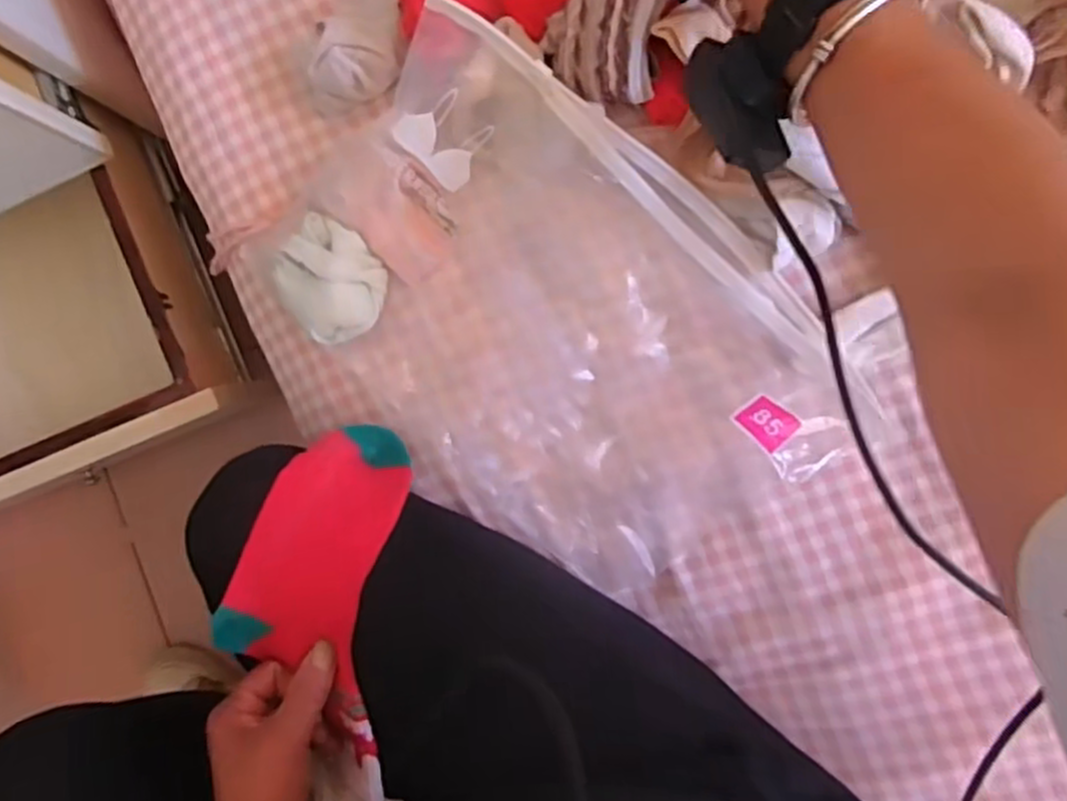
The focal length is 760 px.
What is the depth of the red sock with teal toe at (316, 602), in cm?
48.1
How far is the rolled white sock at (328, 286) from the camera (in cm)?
51.3
